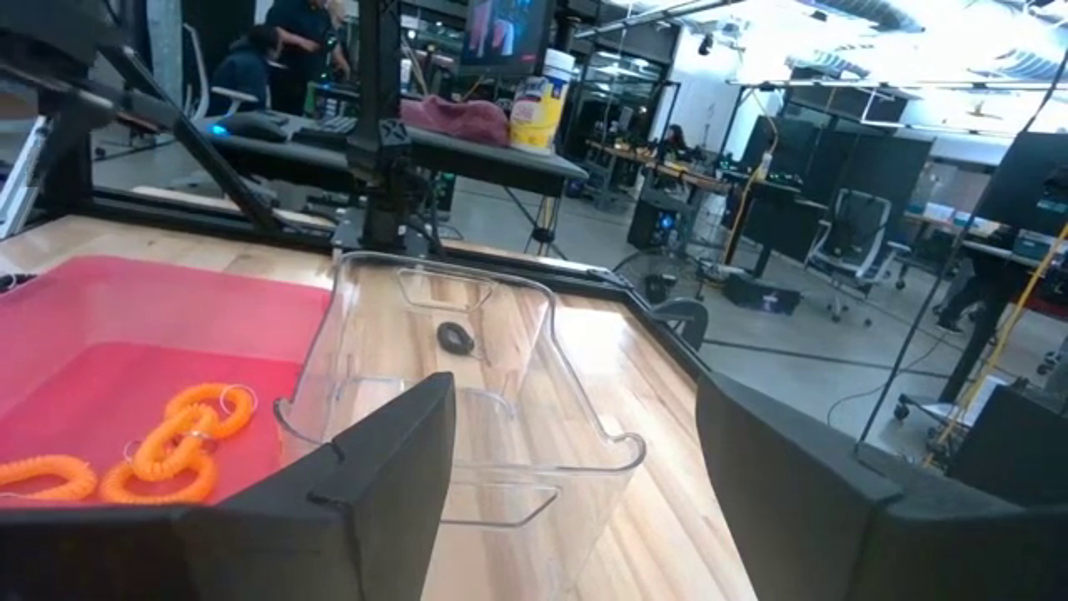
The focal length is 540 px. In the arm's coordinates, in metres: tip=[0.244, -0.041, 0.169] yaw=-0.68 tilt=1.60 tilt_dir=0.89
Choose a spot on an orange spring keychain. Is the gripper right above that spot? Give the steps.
Orange spring keychain: at (64, 466)
Going straight down, the gripper lands: below the picture
Gap right in the picture ≈ -0.219 m
Gap up in the picture ≈ 0.143 m
Picture right, in the arm's axes = (cos(yaw), sin(yaw)) = (cos(-0.68), sin(-0.68)) = (0.778, -0.629)
Picture up, in the arm's axes = (-sin(yaw), cos(yaw)) = (0.629, 0.778)
Move = gap right × picture right + gap up × picture up = -0.219 × (0.778, -0.629) + 0.143 × (0.629, 0.778) = (-0.080, 0.249) m
Target = tip + move = (0.244, -0.041) + (-0.080, 0.249) = (0.164, 0.208) m
Distance to move = √((-0.080)² + 0.249²) = 0.262 m
Lined up (within 0.02 m)? 0.262 ≥ 0.02, so no
